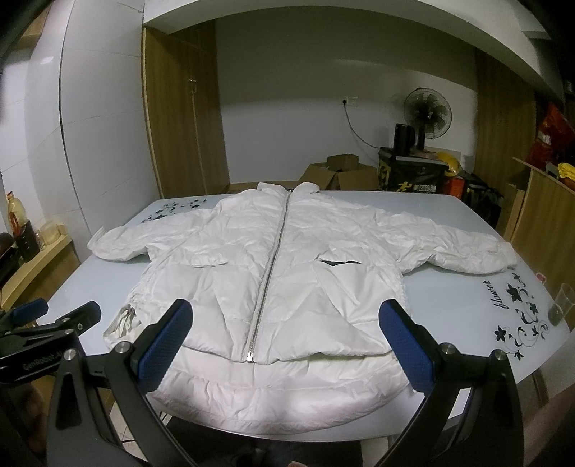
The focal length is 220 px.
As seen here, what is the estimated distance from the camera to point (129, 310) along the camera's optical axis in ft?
0.969

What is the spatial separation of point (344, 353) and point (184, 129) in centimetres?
151.9

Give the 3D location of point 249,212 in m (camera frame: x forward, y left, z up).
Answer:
(0.618, 0.107, 0.078)

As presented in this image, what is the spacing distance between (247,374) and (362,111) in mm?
2094

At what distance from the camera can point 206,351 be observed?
26.6 centimetres

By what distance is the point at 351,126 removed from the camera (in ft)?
5.807

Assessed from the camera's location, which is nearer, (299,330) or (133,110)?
(299,330)

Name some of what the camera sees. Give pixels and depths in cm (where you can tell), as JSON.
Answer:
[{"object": "zipped white puffer jacket", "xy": [280, 273], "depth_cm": 40.2}, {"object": "clear plastic cup", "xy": [561, 304]}]

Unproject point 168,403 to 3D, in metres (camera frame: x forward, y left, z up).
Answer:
(0.186, 0.147, -0.203)

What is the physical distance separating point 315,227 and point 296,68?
180.8cm

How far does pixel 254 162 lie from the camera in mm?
2052

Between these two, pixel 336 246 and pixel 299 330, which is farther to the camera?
pixel 336 246

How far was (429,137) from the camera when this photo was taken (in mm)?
1472

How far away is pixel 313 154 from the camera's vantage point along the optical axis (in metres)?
1.952

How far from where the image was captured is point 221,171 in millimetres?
1929

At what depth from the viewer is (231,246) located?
1.591ft

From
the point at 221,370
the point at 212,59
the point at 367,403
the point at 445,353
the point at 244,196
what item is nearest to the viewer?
the point at 445,353

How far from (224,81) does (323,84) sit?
0.942m
